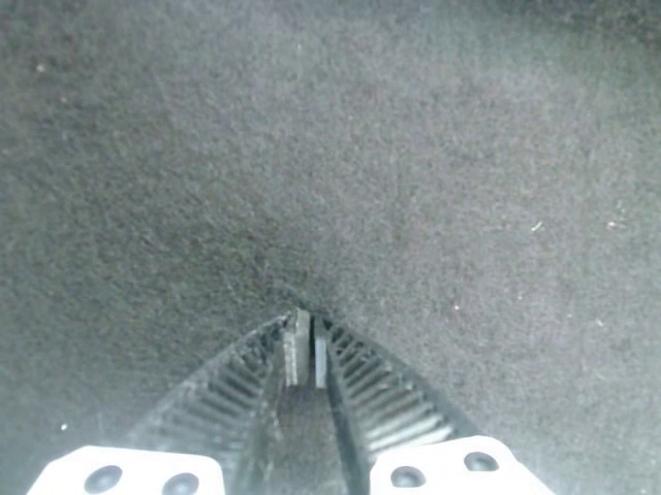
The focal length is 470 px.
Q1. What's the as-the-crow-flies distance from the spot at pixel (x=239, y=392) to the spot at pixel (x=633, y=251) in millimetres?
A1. About 105 mm

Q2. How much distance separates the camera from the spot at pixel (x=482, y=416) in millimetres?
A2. About 129 mm

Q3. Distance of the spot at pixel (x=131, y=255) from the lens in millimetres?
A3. About 121 mm

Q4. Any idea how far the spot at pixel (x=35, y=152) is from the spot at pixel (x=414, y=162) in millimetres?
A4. About 94 mm

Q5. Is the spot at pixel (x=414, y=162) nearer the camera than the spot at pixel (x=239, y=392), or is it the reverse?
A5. The spot at pixel (x=239, y=392)

